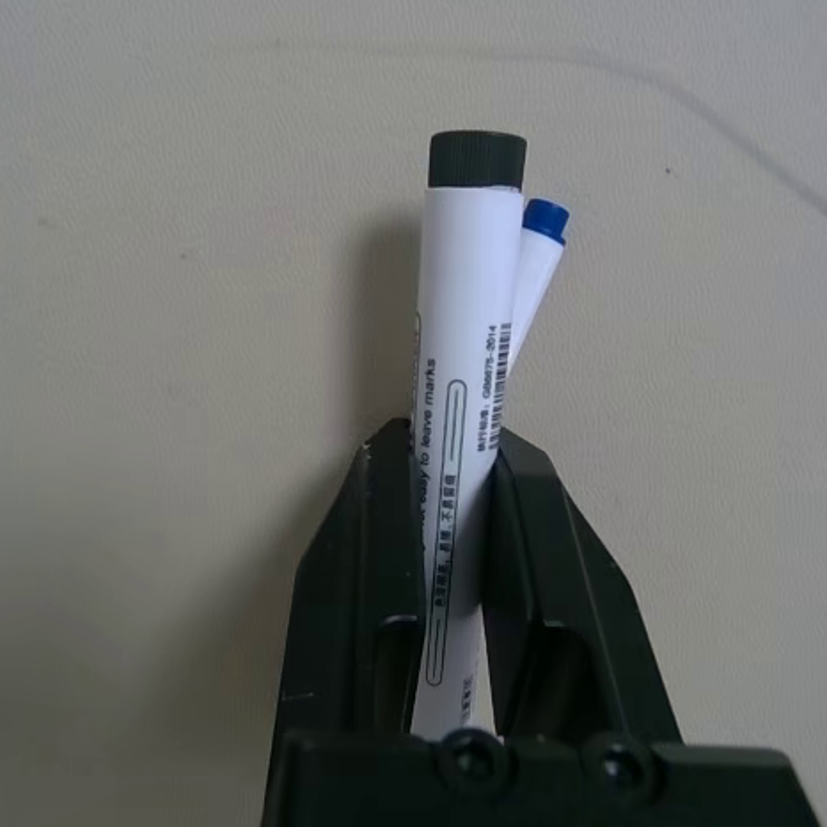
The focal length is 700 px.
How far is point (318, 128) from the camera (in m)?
0.117
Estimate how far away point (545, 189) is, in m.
0.121
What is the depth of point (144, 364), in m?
0.121
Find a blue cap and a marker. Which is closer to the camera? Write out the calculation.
Blue cap: at (545, 219), depth ≈ 11.4 cm
Marker: at (474, 203), depth ≈ 9.3 cm
Depths: 9.3 < 11.4
Closer to the camera: marker
